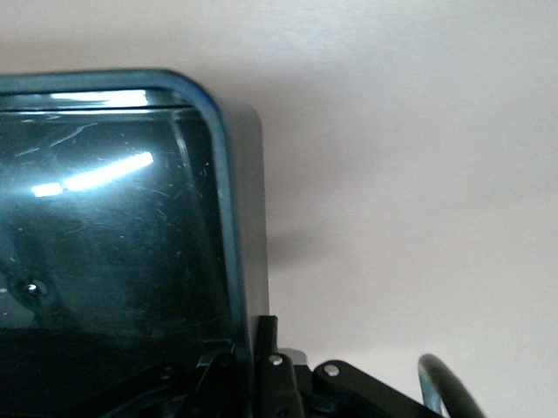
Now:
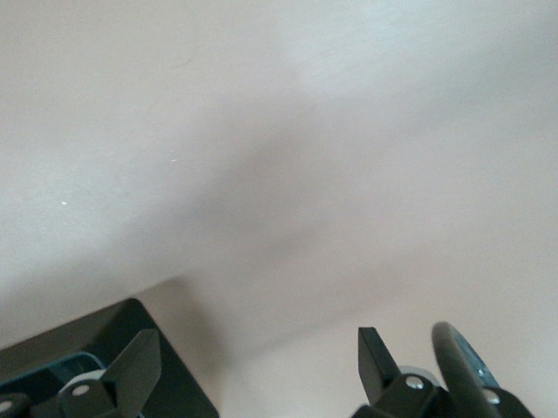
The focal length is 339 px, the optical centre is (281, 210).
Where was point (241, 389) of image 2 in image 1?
out of view
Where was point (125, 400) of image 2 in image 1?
on the gripper
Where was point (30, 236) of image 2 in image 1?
out of view
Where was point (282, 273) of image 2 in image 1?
out of view
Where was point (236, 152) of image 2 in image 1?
out of view
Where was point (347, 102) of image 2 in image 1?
out of view
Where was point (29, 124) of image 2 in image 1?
out of view
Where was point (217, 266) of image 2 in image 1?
out of view
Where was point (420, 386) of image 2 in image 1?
on the gripper
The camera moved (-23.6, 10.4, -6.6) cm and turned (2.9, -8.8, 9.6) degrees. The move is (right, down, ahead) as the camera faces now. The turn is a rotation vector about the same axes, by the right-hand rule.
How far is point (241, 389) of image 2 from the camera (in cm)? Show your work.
Same point in image 1: out of view, so can't triangulate
Estimated depth ≈ 44.9 cm
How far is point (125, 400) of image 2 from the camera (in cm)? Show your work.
Same point in image 1: it moves with the camera, so can't triangulate
Estimated depth ≈ 11.6 cm
